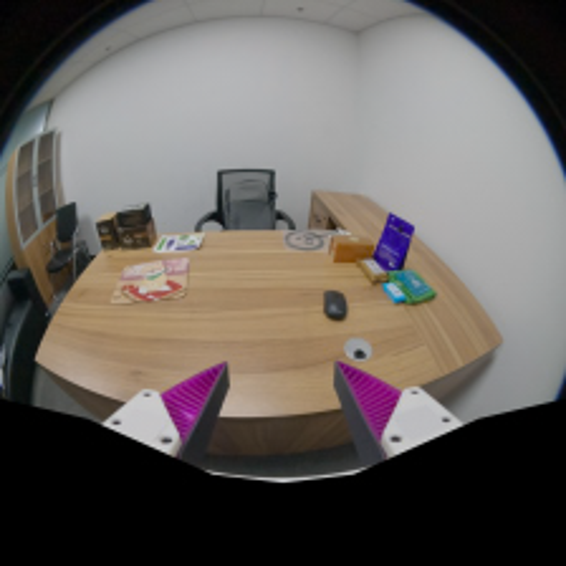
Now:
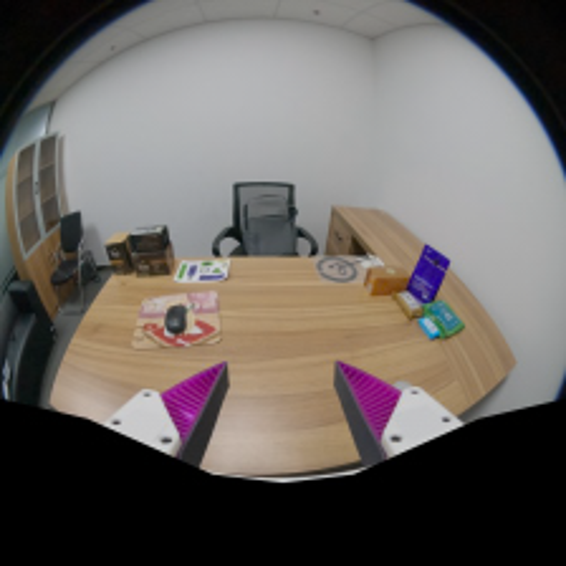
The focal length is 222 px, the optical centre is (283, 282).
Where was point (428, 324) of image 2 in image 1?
[392, 288]
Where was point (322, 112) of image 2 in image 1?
[304, 103]
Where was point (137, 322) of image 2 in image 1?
[117, 284]
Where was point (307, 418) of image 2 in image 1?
[253, 363]
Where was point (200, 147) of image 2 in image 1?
[188, 139]
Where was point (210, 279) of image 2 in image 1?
[185, 249]
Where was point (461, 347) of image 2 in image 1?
[431, 314]
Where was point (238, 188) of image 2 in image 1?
[221, 175]
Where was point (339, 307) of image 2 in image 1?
[300, 270]
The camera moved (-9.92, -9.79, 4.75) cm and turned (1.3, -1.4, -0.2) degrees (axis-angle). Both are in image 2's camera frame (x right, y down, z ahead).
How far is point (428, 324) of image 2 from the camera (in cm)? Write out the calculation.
In image 1: (392, 288)
Lens distortion: too large to triangulate
Depth ≈ 58.2 cm
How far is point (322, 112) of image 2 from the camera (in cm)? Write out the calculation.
In image 1: (304, 103)
Lens distortion: too large to triangulate
Depth ≈ 136.7 cm
